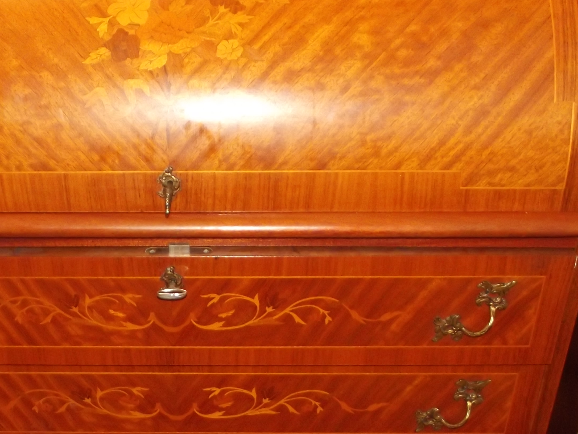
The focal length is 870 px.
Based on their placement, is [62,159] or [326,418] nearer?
[62,159]

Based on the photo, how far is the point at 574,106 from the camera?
1386 mm

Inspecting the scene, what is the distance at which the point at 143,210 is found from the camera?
4.46 ft

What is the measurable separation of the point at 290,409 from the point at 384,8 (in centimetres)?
70

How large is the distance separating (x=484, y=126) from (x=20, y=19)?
74 centimetres

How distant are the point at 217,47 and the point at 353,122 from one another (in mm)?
240

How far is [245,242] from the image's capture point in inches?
54.2

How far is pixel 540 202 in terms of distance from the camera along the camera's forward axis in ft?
4.61

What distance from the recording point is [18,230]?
4.36ft

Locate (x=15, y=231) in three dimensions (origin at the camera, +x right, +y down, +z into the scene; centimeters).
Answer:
(-43, 2, 133)

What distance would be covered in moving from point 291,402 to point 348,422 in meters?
0.11

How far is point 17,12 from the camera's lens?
4.45 feet

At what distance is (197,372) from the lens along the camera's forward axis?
1508 millimetres

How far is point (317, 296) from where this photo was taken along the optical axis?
4.71ft

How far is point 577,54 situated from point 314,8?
1.34ft

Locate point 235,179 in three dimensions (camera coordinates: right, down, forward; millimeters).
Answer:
(-84, -57, 1355)

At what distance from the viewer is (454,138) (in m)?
1.38

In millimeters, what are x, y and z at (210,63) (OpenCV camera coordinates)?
(-123, -236, 1356)

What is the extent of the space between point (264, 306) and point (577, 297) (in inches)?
20.2
